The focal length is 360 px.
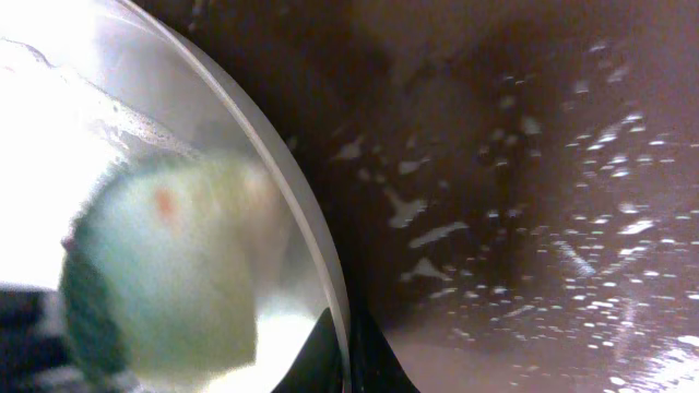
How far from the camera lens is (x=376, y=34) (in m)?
0.074

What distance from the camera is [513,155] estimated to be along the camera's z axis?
0.070 metres

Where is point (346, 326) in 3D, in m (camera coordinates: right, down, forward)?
(0.000, 0.032, 0.086)

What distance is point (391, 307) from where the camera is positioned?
0.092 meters

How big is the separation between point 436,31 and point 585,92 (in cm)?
2.9

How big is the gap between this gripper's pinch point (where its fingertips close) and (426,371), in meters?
0.025

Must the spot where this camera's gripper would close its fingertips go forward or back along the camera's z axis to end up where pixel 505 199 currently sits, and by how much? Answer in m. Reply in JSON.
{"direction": "back", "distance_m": 0.022}

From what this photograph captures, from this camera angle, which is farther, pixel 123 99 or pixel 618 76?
pixel 123 99

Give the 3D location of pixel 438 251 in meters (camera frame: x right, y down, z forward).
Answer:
(0.021, 0.013, 0.082)

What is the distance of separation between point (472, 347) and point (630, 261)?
0.127 feet

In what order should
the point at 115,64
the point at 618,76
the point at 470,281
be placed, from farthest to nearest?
the point at 115,64 → the point at 470,281 → the point at 618,76

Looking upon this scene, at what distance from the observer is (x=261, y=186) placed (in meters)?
0.093

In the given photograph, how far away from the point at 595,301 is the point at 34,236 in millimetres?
198

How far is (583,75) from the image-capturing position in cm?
6.2

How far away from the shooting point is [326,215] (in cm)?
9.2

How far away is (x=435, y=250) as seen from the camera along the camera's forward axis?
8.2cm

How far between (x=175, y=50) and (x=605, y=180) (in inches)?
4.04

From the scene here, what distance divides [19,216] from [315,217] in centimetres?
13.7

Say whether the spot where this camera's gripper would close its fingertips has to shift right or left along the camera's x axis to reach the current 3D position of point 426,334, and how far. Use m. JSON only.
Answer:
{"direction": "right", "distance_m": 0.021}

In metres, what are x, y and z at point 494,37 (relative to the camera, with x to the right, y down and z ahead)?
(0.027, -0.029, 0.065)

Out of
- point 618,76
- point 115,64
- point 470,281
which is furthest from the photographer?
point 115,64

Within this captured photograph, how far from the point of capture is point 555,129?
6.6 cm

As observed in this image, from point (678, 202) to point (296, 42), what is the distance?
3.19 inches

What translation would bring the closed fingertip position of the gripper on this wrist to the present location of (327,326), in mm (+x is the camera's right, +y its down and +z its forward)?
(-4, -5, -15)

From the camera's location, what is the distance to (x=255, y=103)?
0.091 m

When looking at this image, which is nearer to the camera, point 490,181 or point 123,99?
point 490,181
